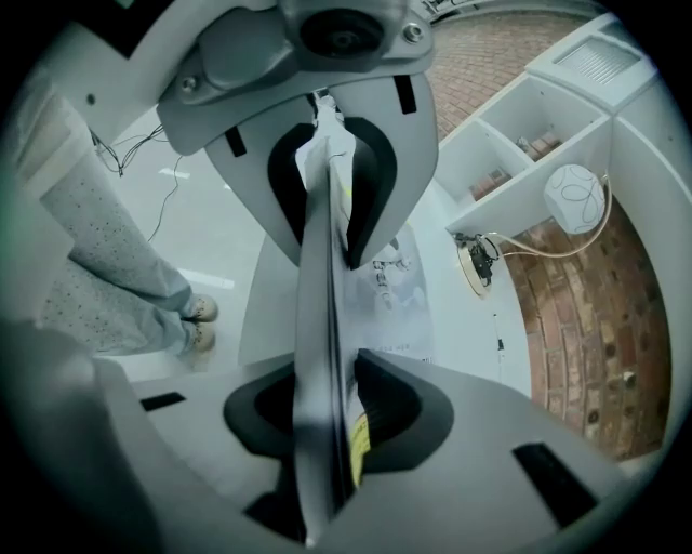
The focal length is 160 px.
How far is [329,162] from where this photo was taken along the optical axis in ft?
0.388

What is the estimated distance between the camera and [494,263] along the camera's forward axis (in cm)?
39.4

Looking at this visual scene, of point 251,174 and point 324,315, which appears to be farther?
point 324,315

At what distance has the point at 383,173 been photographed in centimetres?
6.8

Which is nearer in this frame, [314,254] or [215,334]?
[314,254]

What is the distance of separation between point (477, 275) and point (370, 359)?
1.186 ft

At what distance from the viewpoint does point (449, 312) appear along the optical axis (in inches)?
9.10

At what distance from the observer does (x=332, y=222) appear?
0.102 metres

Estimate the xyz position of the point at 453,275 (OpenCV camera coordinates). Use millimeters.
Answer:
(216, 9, 287)

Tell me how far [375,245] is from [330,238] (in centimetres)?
3.0

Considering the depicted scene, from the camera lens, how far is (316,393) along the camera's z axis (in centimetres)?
6.1

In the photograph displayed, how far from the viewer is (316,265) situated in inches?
2.95

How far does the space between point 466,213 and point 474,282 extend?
0.161 meters

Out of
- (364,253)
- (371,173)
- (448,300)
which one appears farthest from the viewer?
(448,300)

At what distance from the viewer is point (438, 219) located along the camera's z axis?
0.366 meters

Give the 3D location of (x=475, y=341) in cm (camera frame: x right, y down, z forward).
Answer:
(25.0, 13.5, 24.9)

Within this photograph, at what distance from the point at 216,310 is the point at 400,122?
0.982 metres

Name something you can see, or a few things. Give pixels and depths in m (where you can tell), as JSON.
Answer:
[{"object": "book", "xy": [317, 358], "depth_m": 0.069}, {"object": "white ball lamp", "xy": [575, 197]}]
